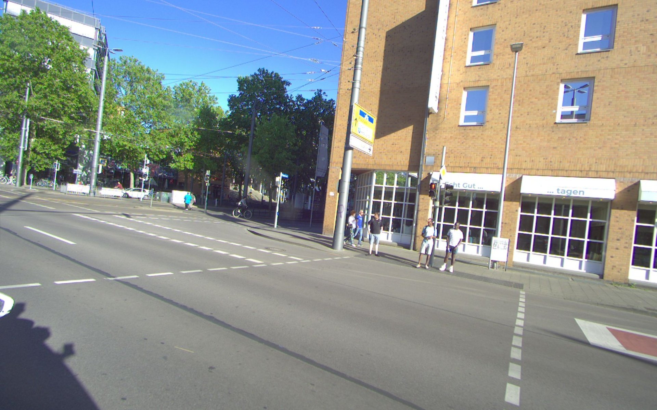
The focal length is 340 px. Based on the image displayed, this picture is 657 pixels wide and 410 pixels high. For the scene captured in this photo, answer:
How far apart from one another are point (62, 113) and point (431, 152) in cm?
4542

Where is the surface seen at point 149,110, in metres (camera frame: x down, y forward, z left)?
(-14.52, 49.03, 26.22)

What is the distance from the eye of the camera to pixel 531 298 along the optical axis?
915 centimetres

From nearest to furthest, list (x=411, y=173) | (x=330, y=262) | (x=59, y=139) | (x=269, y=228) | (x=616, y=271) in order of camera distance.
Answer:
1. (x=330, y=262)
2. (x=616, y=271)
3. (x=411, y=173)
4. (x=269, y=228)
5. (x=59, y=139)

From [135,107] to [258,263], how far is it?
51447mm

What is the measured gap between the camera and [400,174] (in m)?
17.9

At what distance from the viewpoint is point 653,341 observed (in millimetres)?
6207

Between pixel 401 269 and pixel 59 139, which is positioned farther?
pixel 59 139

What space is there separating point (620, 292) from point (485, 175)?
6449 mm

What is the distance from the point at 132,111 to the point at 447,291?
6158 centimetres

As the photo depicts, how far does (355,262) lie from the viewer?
12089 mm

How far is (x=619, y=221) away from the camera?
13.0 meters

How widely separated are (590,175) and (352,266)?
413 inches

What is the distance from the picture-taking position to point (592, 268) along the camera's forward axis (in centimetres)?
1354

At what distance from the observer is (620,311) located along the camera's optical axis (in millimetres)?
9081

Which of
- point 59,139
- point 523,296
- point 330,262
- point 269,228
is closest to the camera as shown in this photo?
point 523,296

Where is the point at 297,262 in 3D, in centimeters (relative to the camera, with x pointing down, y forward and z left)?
(141, 1021, 97)

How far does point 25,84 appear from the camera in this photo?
39226 mm

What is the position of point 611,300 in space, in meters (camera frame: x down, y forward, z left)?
(2.44, 9.87, -8.22)

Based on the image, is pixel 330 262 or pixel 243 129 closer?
pixel 330 262

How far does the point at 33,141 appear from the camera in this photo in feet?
140

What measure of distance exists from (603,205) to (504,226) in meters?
3.70

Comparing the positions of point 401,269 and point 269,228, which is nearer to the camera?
point 401,269
